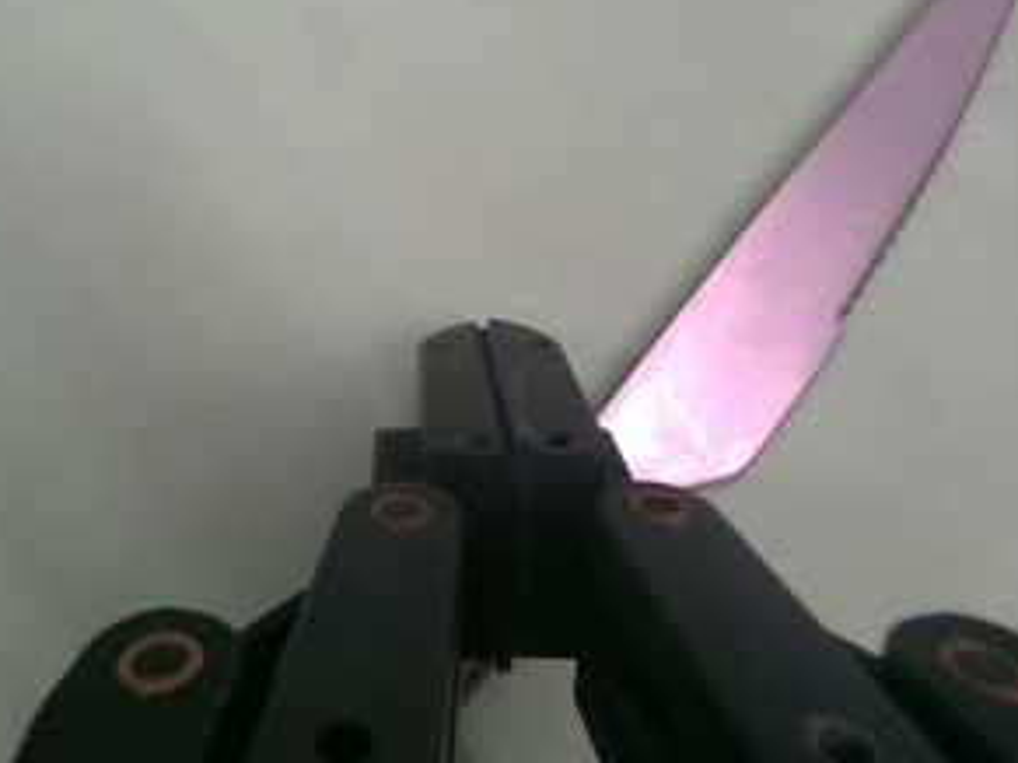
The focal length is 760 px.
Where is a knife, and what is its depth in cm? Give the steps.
Position in the image: (708, 393)
Opposite edges: (796, 172), (887, 242)
Apparent size = sqrt((887 - 796)^2 + (242 - 172)^2) = 115 px
Real size ≈ 1.7 cm
Depth = focal length * real size / apparent size = 760 * 1.7 / 115 = 11.2 cm
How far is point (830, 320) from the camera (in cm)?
11.2
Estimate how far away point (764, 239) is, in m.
0.114
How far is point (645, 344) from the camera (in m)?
0.113
